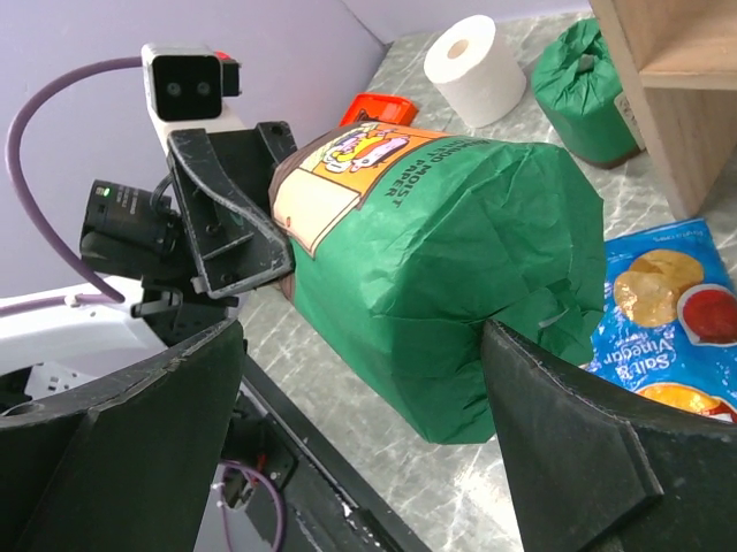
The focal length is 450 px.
Starting at the camera, which would the arm touch after the longer straight move, the green-wrapped paper towel roll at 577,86 or the green wrapping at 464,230?
the green-wrapped paper towel roll

Would a rightward swipe starting at the green wrapping, as seen by the camera, head toward the green-wrapped paper towel roll?
yes

If they were exactly equal in size, which would fill more of the frame: the green wrapping or the green-wrapped paper towel roll?
the green wrapping

If this photo were printed across a two-page spread, which page would the green-wrapped paper towel roll be on, left or right?
right

Suppose a robot must pull the blue chip bag at 663,338, not push it, so it lines up with the image centre. Which side of the blue chip bag at 663,338 should the gripper hold, right or left?
left

